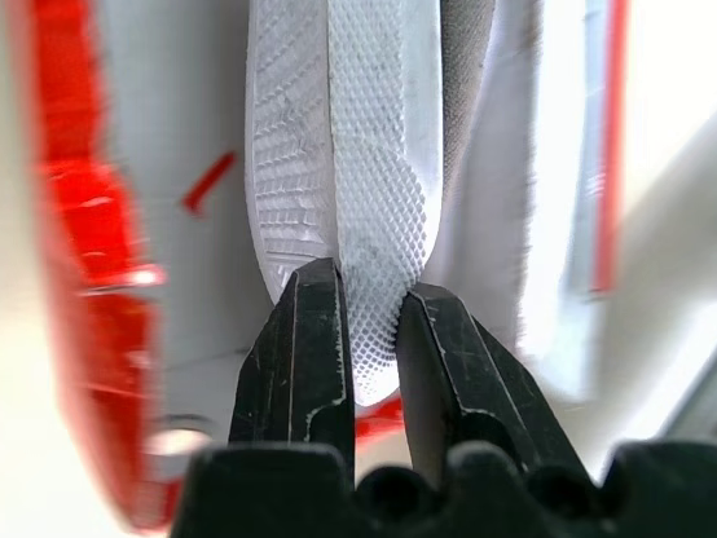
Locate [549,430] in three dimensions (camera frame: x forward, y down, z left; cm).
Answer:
(6.4, 2.0, -2.4)

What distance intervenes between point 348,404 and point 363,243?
3.4cm

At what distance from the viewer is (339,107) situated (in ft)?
0.280

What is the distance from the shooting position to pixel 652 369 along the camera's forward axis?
391mm

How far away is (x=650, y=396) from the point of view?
393mm

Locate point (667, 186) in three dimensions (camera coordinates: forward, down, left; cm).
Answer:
(37.0, -5.8, -21.8)

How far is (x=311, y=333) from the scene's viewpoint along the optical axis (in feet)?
0.233

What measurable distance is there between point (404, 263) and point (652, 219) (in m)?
0.339

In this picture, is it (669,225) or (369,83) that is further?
(669,225)

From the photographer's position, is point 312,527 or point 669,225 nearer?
point 312,527

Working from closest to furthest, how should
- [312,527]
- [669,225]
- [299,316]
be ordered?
[312,527]
[299,316]
[669,225]

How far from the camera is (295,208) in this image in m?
0.111

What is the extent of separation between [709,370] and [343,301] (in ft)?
1.154

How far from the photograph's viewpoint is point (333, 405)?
61mm

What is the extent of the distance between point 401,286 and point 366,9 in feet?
0.154

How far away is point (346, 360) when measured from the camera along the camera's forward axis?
0.067 m

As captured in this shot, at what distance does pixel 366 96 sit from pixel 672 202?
1.207ft

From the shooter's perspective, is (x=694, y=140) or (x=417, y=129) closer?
(x=417, y=129)

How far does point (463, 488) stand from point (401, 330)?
35 mm

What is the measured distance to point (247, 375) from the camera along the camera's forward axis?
0.226ft

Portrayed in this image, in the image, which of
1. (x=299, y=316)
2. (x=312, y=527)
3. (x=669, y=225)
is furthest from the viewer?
(x=669, y=225)

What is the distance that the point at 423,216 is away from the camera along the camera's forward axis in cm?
8.9

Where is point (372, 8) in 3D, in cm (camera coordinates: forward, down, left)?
(8.3, -4.3, -0.2)
